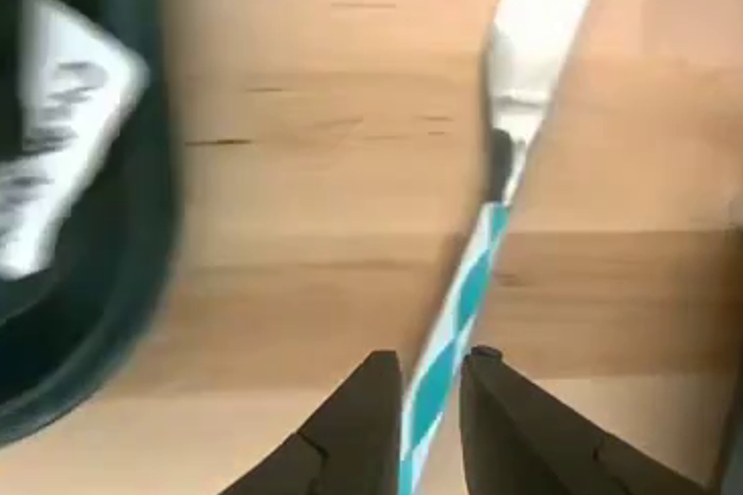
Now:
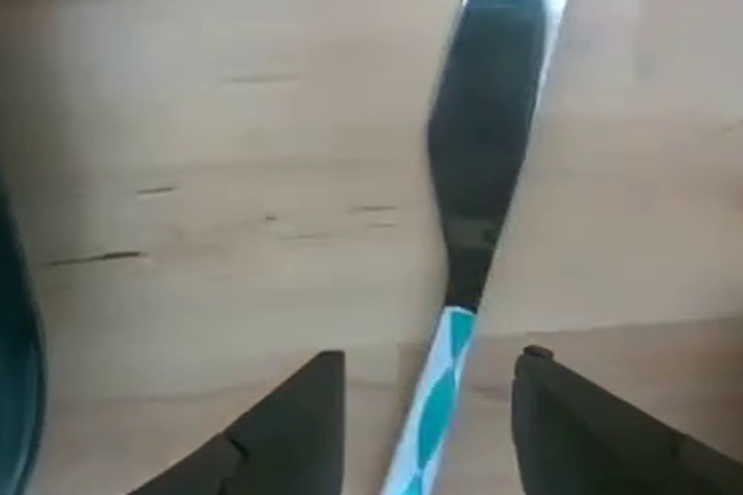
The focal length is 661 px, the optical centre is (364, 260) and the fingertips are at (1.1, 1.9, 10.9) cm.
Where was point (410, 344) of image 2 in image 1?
[454, 235]
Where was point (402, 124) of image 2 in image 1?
[463, 52]
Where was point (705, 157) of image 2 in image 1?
[690, 100]
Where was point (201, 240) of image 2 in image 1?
[298, 133]
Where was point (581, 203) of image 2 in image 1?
[596, 130]
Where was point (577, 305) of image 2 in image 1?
[586, 211]
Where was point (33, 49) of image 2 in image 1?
out of view
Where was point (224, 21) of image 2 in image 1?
out of view
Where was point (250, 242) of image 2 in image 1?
[336, 138]
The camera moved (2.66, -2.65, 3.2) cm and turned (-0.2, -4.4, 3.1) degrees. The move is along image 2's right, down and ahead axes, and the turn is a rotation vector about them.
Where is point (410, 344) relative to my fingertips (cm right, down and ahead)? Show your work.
In image 1: (454, 235)
Lens distortion: small
Corrected for the turn = (454, 235) rotated by (0.2, 4.4, -3.1) degrees = (505, 226)
Disparity in y = 226 - 344 = -118 px
Pixels from centre = 226 - 260 = -34 px
Depth = (focal length * move down - pixels from centre * move ahead) / disparity = (661 * (-2.65) - (-34) * 3.2) / (-118) = (-1751.65 - (-108.8)) / (-118) = -1642.85 / (-118) = 13.9 cm
Right of the camera = (x - centre x) * depth / focal length = (410 - 364) * 13.9 / 661 = 1.0 cm
Down from the camera = (y - centre y) * depth / focal length = (344 - 260) * 13.9 / 661 = 1.8 cm
Offset = (right, down, depth) - fingertips = (1.0, 1.8, 13.9) - (1.1, 1.9, 10.9) = (-0.1, -0.1, 3.0) cm
Is that point where the fingertips would close? no
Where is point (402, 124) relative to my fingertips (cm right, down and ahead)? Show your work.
In image 1: (463, 52)
Lens distortion: small
Corrected for the turn = (463, 52) rotated by (0.2, 4.4, -3.1) degrees = (504, 40)
Disparity in x = 504 - 402 = 102 px
Pixels from centre = 504 - 364 = 140 px
Depth = (focal length * move right - pixels from centre * move ahead) / disparity = (661 * 2.66 - 140 * 3.2) / 102 = (1758.26 - 448) / 102 = 1310.26 / 102 = 12.8 cm
Right of the camera = (x - centre x) * depth / focal length = (402 - 364) * 12.8 / 661 = 0.7 cm
Down from the camera = (y - centre y) * depth / focal length = (124 - 260) * 12.8 / 661 = -2.6 cm
Offset = (right, down, depth) - fingertips = (0.7, -2.6, 12.8) - (1.1, 1.9, 10.9) = (-0.4, -4.5, 1.9) cm
Is that point where the fingertips would close? no
